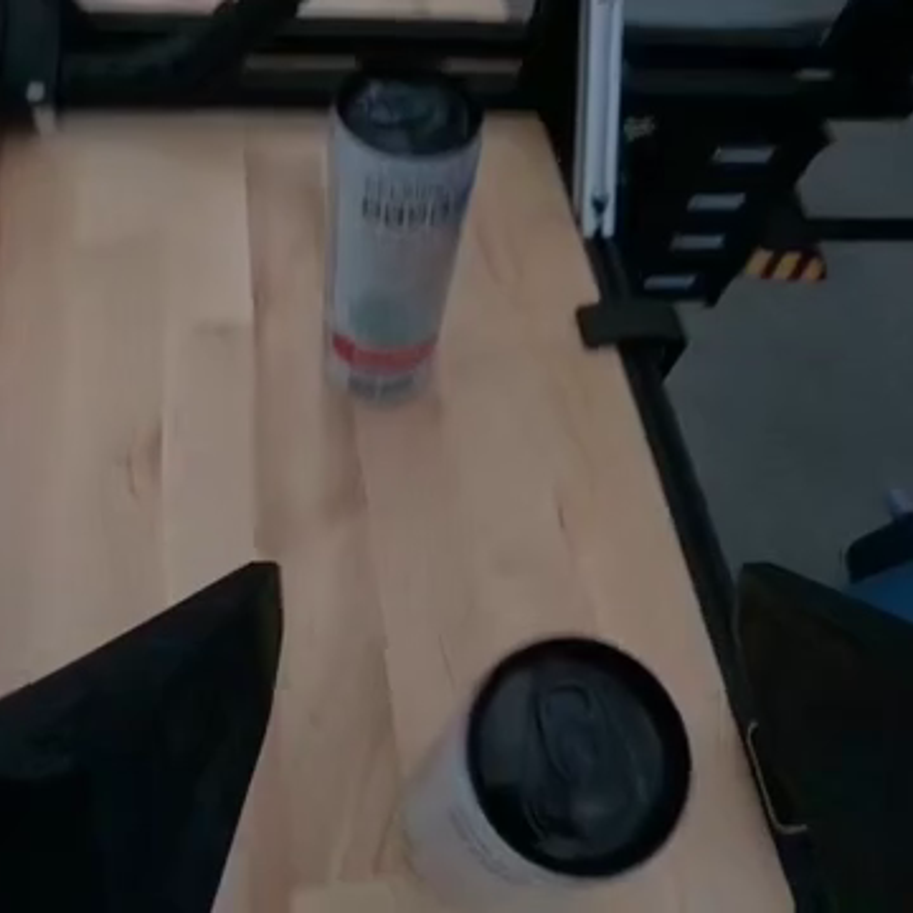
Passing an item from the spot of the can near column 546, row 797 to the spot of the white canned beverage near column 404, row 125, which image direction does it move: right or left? left
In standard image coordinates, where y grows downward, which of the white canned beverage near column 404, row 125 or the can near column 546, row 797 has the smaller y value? the white canned beverage
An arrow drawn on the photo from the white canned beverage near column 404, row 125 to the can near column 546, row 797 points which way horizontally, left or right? right
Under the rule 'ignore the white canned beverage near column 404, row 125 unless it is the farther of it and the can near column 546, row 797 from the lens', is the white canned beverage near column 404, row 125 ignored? no
